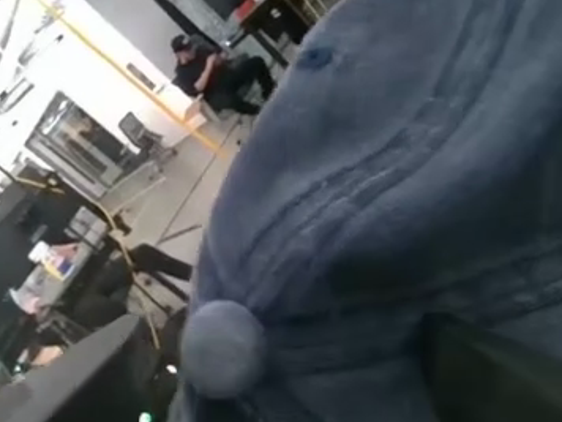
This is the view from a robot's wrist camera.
which nearer the spot at pixel 5,234 vs the spot at pixel 261,370 - the spot at pixel 261,370
viewer distance to the crown button at 224,343 - 92 mm
depth at the spot at pixel 109,24 - 4294 mm
the spot at pixel 41,71 depth beyond the spot at pixel 463,3 - 3675 mm
the spot at pixel 466,109 distance from viewpoint - 100 mm
